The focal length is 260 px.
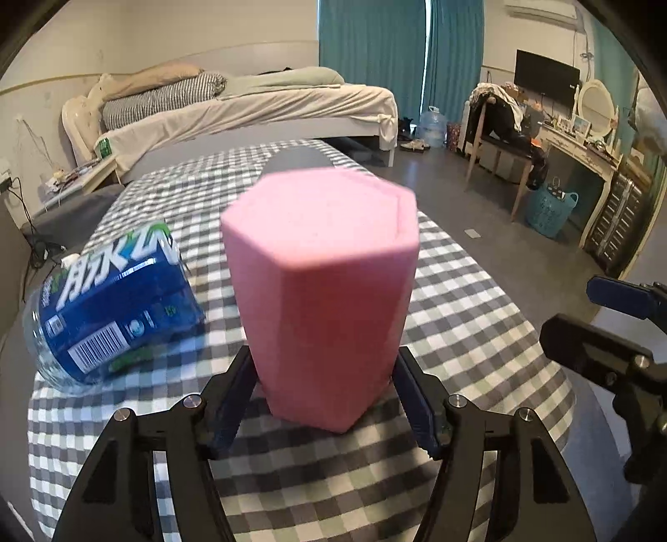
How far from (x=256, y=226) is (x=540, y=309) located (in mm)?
1184

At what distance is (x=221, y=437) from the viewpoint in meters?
0.061

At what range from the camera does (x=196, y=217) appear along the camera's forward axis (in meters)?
0.240

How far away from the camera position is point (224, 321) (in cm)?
14.7

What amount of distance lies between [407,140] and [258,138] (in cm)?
176.7

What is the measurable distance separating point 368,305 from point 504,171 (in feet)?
8.198

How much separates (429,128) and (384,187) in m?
2.957

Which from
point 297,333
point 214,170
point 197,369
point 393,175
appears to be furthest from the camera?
point 393,175

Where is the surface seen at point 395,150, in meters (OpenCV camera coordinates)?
(0.586, -1.131, 2.167)

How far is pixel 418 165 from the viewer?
6.192 feet

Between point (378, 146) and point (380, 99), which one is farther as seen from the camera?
point (378, 146)

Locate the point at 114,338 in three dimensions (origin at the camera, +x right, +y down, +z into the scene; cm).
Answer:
(-10.6, 3.1, 8.7)

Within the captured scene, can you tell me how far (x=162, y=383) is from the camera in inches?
4.35

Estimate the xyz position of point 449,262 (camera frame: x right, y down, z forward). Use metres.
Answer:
(0.095, -0.008, 0.194)

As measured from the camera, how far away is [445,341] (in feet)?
0.458

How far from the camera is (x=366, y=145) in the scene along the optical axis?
194.4 centimetres

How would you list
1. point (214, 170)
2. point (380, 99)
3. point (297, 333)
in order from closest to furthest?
point (297, 333) → point (214, 170) → point (380, 99)

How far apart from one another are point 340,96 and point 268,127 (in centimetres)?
48.9

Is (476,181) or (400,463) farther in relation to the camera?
(476,181)

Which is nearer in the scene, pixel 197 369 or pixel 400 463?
pixel 400 463

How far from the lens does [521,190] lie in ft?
3.954

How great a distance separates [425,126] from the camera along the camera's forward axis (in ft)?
7.865

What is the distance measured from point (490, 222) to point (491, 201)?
35.3 centimetres
